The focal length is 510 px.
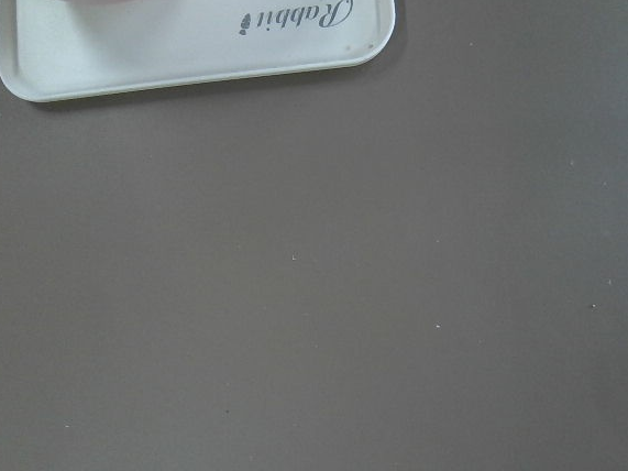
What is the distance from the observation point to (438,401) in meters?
0.36

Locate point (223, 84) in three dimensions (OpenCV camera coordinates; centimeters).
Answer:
(-6.9, -11.5, 39.4)

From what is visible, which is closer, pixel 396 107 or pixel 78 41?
pixel 396 107

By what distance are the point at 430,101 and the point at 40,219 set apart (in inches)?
12.26

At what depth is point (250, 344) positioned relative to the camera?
14.79 inches

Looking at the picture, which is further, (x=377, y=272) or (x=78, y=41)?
(x=78, y=41)

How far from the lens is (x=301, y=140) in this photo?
1.260 ft

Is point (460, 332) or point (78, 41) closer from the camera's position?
point (460, 332)

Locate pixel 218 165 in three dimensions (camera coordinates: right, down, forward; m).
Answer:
(-0.072, -0.053, 0.389)

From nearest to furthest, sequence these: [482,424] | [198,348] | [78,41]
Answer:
1. [482,424]
2. [198,348]
3. [78,41]

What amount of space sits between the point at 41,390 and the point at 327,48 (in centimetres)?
33.6

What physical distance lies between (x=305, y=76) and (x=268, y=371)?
221 millimetres

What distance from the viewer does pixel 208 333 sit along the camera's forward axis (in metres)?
0.38

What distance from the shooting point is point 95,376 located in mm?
385

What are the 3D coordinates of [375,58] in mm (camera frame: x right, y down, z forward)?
(46, -131, 383)

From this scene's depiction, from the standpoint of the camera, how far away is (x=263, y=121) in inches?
15.28

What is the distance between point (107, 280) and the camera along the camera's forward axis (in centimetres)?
39.1

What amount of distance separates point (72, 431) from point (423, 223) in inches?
12.02

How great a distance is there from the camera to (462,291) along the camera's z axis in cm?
36.3

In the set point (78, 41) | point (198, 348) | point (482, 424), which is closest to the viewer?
point (482, 424)

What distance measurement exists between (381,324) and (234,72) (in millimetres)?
217

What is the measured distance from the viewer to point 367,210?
37.5cm

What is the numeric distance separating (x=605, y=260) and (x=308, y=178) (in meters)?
0.22
